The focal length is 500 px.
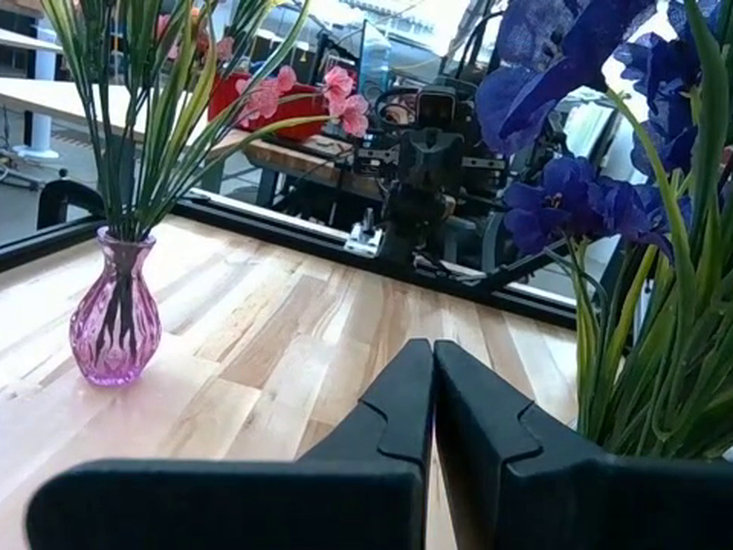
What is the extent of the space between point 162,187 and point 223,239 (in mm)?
394

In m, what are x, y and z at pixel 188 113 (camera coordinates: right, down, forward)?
(-0.111, -0.101, 0.314)

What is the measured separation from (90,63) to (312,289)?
0.37 m

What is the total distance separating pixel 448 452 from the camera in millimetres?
86

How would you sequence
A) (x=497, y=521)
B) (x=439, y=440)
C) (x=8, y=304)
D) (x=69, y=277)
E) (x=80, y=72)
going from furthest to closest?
1. (x=69, y=277)
2. (x=8, y=304)
3. (x=80, y=72)
4. (x=439, y=440)
5. (x=497, y=521)

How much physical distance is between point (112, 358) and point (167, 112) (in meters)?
0.17

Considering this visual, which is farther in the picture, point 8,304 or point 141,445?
point 8,304

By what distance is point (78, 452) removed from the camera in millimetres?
304

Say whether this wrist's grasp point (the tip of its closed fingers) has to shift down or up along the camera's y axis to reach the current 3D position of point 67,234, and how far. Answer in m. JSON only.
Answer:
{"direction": "up", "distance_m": 0.065}

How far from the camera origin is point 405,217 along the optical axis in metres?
0.75

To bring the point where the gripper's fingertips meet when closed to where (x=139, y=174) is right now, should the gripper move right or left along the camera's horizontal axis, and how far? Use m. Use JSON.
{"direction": "left", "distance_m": 0.165}

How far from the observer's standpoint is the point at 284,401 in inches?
15.90

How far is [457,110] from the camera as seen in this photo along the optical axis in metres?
0.58

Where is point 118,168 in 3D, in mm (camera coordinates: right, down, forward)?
(-158, -68, 324)

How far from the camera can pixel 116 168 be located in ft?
1.06

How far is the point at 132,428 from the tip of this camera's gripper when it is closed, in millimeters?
294

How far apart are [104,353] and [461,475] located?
1.101 feet

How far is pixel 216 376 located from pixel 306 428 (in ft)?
0.30

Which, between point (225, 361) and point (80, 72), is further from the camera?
point (225, 361)

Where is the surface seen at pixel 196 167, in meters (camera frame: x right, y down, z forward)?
(-0.115, -0.073, 0.342)

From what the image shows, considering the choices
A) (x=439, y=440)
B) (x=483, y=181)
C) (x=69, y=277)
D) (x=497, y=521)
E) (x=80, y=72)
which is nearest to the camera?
(x=497, y=521)

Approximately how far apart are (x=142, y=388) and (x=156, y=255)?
27.2 centimetres

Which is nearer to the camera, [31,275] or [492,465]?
[492,465]

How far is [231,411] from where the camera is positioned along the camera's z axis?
37.5cm

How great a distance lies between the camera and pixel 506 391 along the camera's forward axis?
0.08 metres

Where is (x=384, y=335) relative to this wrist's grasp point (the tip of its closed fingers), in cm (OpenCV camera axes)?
(0.5, 4.8, 45.3)

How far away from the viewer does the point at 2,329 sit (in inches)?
15.59
